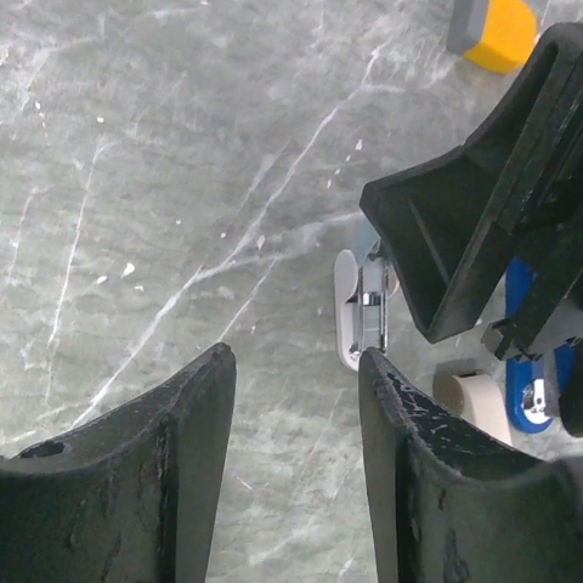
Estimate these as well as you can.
**Question:** Say whether the arm needs to shift left or right to align with the orange-yellow block seen at (491, 37).
1) left
2) right
**Answer:** 2

**Question:** How far in front of the tool tip does the orange-yellow block seen at (491, 37) sit along the approach axis, ignoring sideways offset?
1) 216.0 cm
2) 49.7 cm
3) 23.9 cm
4) 103.6 cm
**Answer:** 3

